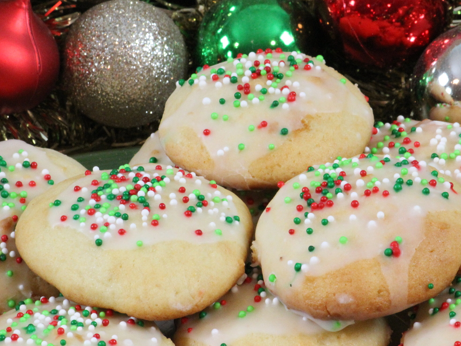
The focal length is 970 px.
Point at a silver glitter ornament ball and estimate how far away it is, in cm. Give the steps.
Location: (123, 63)
Opposite edges: (102, 123), (143, 2)
Span in the image = √((143 - 102)² + (123 - 2)²) = 128 px
Real span ≈ 4.8 cm
Distance from the camera = focal length · real span / span in the image = 970 · 4.8 / 128 = 36.4 cm
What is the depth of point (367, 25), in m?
0.352
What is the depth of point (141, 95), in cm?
36.7
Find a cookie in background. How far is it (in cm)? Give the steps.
Location: (263, 118)
Opposite edges: (158, 131), (369, 108)
Span in the image = √((369 - 158)² + (131 - 108)²) = 212 px
Real span ≈ 6.8 cm
Distance from the camera = focal length · real span / span in the image = 970 · 6.8 / 212 = 31.1 cm
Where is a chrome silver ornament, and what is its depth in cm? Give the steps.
Location: (451, 78)
Opposite edges: (442, 120), (459, 27)
Span in the image = √((459 - 442)² + (120 - 27)²) = 95 px
Real span ≈ 3.3 cm
Distance from the camera = focal length · real span / span in the image = 970 · 3.3 / 95 = 33.7 cm
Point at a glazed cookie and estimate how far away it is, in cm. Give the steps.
Location: (138, 240)
Opposite edges: (16, 233), (248, 244)
Span in the image = √((248 - 16)² + (244 - 233)²) = 232 px
Real span ≈ 6.8 cm
Distance from the camera = focal length · real span / span in the image = 970 · 6.8 / 232 = 28.4 cm
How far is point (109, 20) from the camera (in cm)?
36.5
